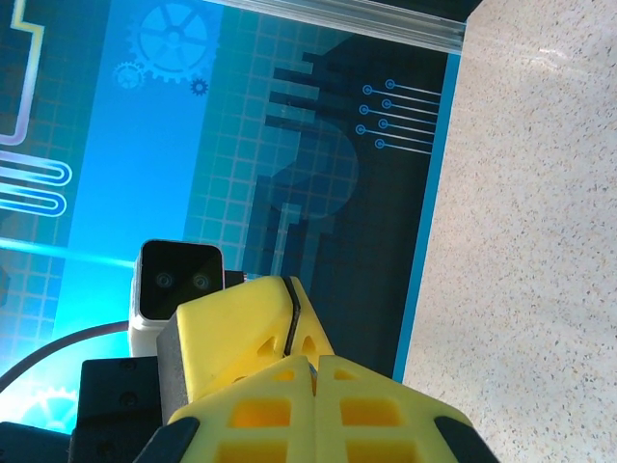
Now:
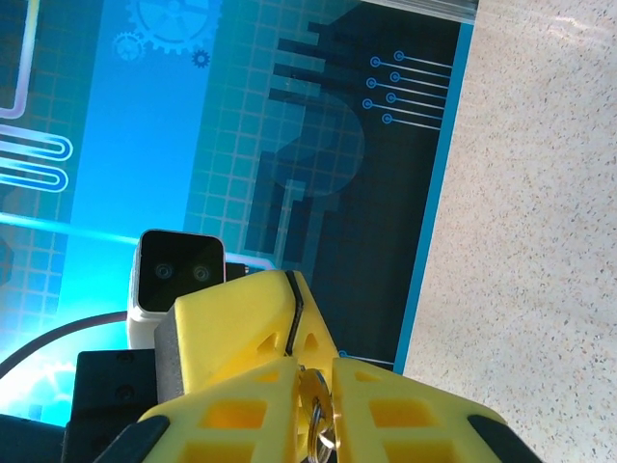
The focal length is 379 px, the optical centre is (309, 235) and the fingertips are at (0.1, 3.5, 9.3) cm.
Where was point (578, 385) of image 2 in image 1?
[571, 404]
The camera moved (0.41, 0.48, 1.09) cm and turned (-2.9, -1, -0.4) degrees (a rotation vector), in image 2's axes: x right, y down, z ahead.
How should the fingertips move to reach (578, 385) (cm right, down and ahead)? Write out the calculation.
Match in image 1: (571, 404)
Lens distortion: small
Without the rotation = (571, 404) rotated by (2.9, 1, 0.4) degrees = (574, 385)
Shift in x = 574 - 578 = -4 px, too small to triangulate
Estimated depth ≈ 26.8 cm
Right of the camera ≈ 19.3 cm
Down from the camera ≈ 10.8 cm
Offset = (right, down, depth) - fingertips = (19.3, 10.8, 26.8) - (0.1, 3.5, 9.3) = (19.2, 7.3, 17.5) cm
Would closing now pinch that exact spot? no
